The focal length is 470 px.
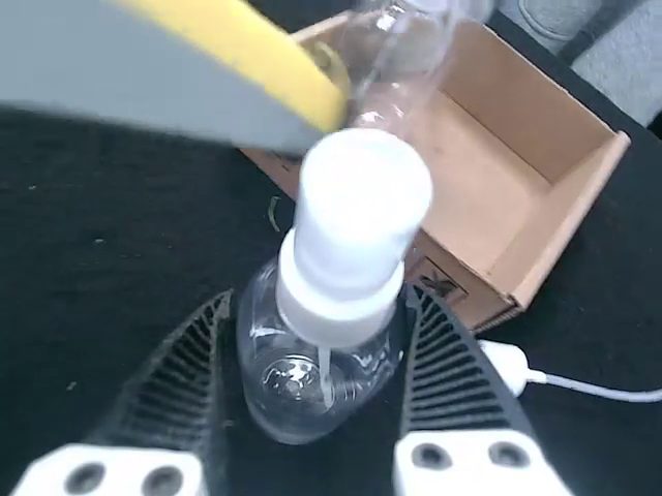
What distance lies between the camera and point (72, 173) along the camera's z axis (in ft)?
0.682

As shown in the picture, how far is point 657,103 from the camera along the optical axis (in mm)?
440

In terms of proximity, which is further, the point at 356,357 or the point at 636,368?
the point at 636,368

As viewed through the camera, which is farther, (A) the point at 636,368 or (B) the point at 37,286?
(A) the point at 636,368

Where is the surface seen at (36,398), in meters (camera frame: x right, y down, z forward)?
(-0.098, 0.053, 0.160)

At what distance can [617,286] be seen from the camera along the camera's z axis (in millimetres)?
270

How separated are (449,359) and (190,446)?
2.13 inches

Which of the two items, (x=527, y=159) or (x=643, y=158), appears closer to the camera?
(x=527, y=159)

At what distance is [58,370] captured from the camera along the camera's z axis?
0.167 metres

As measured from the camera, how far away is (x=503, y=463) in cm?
7.7

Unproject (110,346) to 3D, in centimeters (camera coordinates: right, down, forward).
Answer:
(-8.0, 3.9, 17.5)

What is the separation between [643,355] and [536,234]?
3.69 inches

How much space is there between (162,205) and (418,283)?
0.391 feet

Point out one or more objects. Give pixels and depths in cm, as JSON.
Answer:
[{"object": "held bottle", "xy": [299, 397], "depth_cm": 11.5}]

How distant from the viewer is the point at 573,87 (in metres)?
0.368

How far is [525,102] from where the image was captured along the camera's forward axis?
283 mm

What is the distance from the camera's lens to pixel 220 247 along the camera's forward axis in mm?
209
